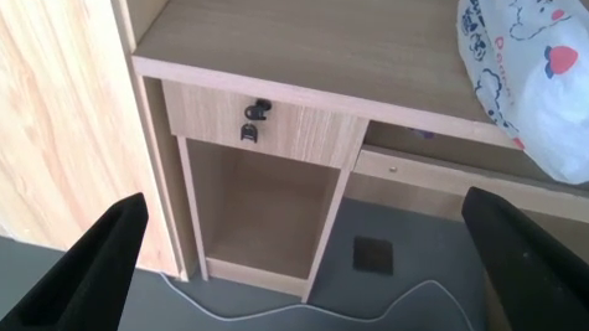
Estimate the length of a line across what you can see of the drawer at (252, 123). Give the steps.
Real span ~ 27.1 cm
Edge pixels: (168, 106), (360, 145)
Apparent span = sqrt((360 - 168)**2 + (145 - 106)**2) = 196 px
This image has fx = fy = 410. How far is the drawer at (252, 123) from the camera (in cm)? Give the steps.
Depth = focal length * real span / apparent span = 410 * 27.1 / 196 = 56.7 cm
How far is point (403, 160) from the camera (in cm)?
55.9
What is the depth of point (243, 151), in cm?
107.5
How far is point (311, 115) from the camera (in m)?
0.526
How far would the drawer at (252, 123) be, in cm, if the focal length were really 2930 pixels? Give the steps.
Depth = focal length * real span / apparent span = 2930 * 27.1 / 196 = 405.1 cm
